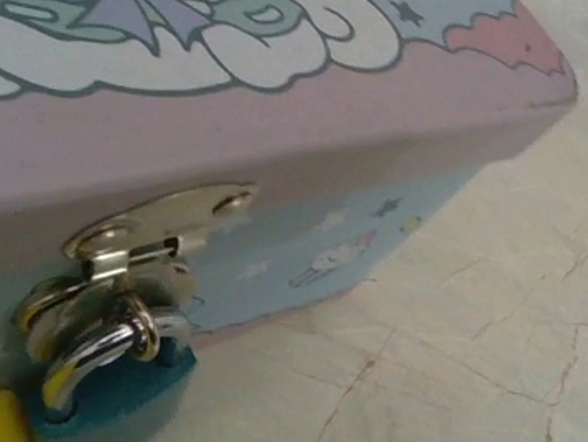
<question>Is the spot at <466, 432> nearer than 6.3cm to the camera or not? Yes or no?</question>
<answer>No</answer>
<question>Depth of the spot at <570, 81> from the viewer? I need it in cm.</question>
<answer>10.8cm</answer>
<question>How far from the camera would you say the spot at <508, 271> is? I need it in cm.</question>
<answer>19.7cm</answer>
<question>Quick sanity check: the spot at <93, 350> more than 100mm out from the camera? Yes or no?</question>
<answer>No</answer>
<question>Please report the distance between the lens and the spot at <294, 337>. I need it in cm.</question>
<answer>14.8cm</answer>
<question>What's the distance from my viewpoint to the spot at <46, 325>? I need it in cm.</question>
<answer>8.1cm</answer>
